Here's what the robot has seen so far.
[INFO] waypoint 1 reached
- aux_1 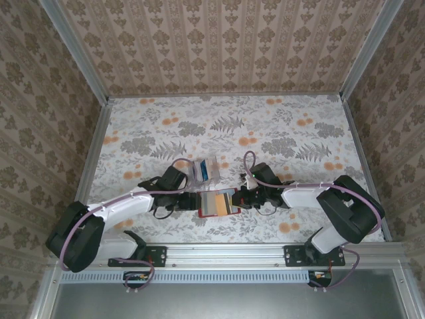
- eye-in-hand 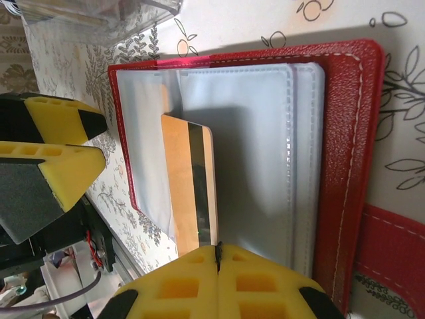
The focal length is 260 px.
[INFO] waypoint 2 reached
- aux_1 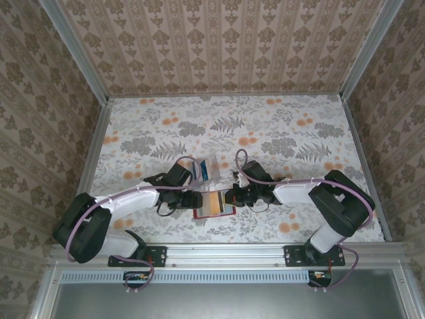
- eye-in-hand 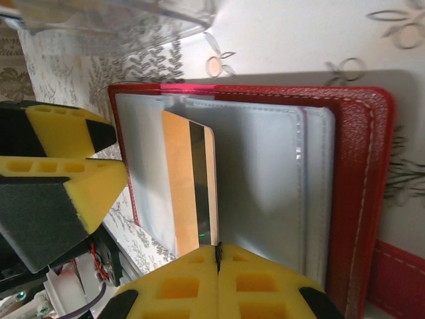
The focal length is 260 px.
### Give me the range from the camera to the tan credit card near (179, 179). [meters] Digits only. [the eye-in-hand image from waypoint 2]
0.114

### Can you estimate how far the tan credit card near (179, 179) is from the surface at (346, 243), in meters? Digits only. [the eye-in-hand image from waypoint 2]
0.068

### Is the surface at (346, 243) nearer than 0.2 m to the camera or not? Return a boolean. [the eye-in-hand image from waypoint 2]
true

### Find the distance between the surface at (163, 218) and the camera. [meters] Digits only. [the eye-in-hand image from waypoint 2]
0.161

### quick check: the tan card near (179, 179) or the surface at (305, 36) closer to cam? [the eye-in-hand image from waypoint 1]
surface at (305, 36)

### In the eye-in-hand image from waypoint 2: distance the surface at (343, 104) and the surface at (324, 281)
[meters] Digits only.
0.057

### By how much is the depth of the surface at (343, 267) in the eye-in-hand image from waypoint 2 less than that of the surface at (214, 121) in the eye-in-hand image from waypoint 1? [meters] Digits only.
0.021

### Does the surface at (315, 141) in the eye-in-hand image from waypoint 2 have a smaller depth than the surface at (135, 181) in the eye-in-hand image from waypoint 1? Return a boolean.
true

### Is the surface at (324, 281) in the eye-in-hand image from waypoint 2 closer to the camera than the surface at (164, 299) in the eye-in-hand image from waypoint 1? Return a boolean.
false

